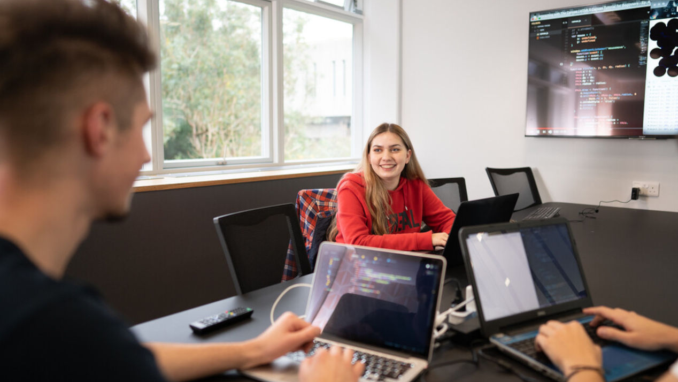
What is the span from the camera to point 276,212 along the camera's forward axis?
193 cm

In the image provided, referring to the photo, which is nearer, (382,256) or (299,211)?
(382,256)

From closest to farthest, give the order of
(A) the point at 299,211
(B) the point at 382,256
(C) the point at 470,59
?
1. (B) the point at 382,256
2. (A) the point at 299,211
3. (C) the point at 470,59

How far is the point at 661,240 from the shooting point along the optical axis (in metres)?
2.14

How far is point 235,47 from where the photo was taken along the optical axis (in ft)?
11.8

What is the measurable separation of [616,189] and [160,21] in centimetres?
328

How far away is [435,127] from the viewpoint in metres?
4.28

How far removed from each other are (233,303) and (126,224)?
60.3 inches

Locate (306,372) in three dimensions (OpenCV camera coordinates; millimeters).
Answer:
(-59, 323, 862)

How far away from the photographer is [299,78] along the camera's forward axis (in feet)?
13.4

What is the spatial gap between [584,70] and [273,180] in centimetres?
232

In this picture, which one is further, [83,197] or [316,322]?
[316,322]

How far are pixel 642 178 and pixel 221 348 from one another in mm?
3277

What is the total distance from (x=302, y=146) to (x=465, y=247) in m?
3.20

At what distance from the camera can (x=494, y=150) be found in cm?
394

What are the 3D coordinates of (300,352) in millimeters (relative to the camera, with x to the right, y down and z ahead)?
(-81, 343, 1027)

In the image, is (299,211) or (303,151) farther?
(303,151)

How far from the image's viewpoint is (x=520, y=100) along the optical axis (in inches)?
148

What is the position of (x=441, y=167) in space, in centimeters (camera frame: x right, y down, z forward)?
(91, -21, 428)

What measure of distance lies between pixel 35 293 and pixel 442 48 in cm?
410

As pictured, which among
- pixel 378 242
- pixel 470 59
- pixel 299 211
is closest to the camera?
pixel 378 242

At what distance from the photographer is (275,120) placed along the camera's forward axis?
153 inches

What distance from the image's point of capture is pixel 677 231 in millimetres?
2334
